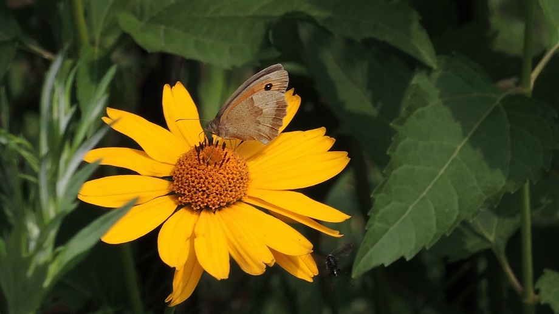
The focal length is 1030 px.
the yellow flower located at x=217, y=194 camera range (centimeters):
27.3
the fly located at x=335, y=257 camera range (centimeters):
27.1
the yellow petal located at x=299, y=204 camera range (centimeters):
26.3
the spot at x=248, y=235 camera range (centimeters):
25.3
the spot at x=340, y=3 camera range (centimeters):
30.3
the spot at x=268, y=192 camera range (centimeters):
27.3
